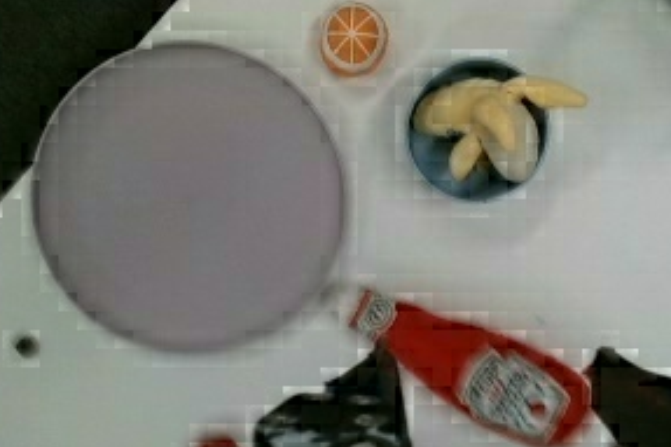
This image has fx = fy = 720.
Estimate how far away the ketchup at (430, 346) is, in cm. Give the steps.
Real size ≈ 20.5 cm
Edge pixels: (339, 301), (582, 423)
Apparent size = √((582 - 339)² + (423 - 301)²) = 272 px
Distance = focal length · real size / apparent size = 720 · 20.5 / 272 = 54.3 cm
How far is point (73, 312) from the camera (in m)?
0.596
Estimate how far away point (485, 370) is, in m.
0.528
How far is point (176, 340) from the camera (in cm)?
55.6
